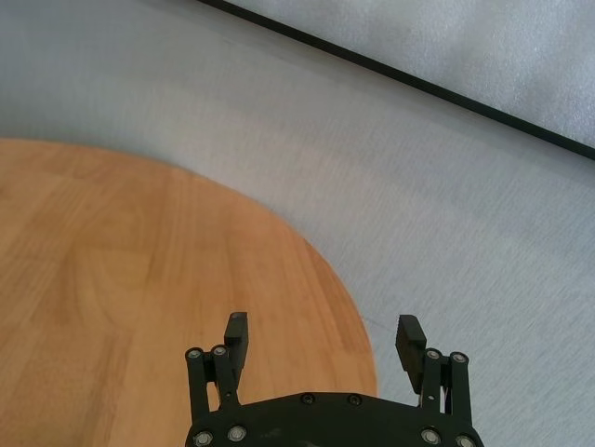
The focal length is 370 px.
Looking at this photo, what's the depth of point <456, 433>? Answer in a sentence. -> From the viewpoint of this photo, point <456, 433> is 9.5 cm away.
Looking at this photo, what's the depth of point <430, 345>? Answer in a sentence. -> From the viewpoint of this photo, point <430, 345> is 59.7 cm away.
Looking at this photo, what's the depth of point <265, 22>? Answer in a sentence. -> From the viewpoint of this photo, point <265, 22> is 45.1 cm away.
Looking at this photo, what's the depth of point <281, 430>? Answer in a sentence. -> From the viewpoint of this photo, point <281, 430> is 9.6 cm away.
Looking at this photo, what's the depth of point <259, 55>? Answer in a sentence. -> From the viewpoint of this photo, point <259, 55> is 49.7 cm away.
